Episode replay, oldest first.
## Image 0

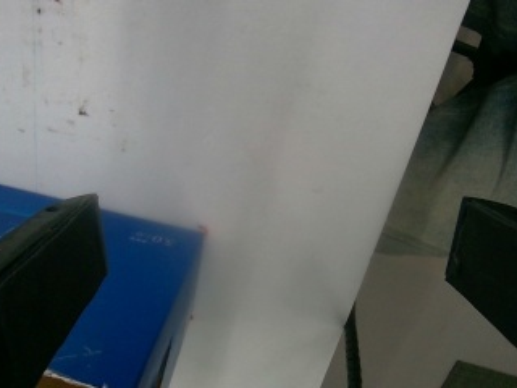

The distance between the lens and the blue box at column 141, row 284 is 222 mm.
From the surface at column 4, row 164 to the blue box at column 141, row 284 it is 179 mm.
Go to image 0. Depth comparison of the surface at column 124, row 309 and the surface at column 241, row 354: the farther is the surface at column 241, row 354.
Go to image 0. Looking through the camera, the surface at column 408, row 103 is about 256 mm away.
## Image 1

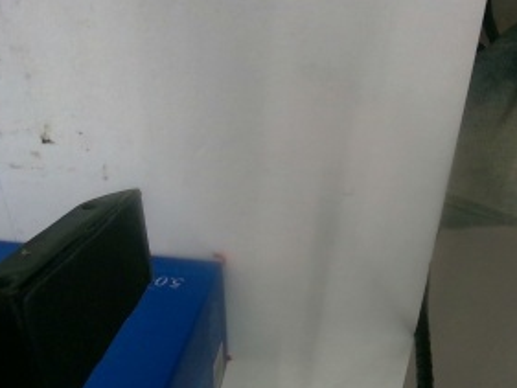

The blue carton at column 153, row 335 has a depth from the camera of 224 mm.
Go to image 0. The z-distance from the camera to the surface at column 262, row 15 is 241 mm.
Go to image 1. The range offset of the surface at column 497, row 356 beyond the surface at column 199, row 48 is 852 mm.
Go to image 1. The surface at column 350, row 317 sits 287 mm from the camera.
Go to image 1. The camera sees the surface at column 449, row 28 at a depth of 201 mm.
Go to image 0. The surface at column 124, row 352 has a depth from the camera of 174 mm.
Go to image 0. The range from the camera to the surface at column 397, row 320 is 1116 mm.
